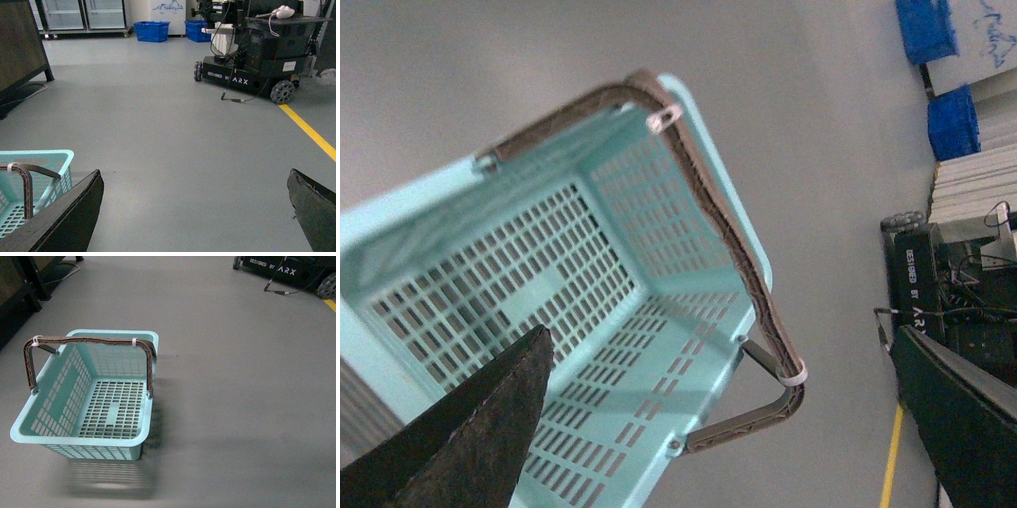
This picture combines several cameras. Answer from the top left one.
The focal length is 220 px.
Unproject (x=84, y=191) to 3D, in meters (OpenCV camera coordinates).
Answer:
(-0.031, 0.024, 0.083)

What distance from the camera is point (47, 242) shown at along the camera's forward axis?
0.066m

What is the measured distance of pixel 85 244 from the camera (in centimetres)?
8.5

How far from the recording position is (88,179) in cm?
8.9

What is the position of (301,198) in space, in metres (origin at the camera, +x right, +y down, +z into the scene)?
(0.053, 0.029, 0.087)

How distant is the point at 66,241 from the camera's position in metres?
0.074

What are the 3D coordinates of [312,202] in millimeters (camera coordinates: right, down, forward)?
(53, 28, 81)

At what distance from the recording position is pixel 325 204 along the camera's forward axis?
75 mm

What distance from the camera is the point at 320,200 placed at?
7.7 centimetres

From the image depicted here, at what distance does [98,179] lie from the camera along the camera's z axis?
0.316 feet

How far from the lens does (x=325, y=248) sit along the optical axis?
3.02 inches

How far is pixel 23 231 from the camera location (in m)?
0.066
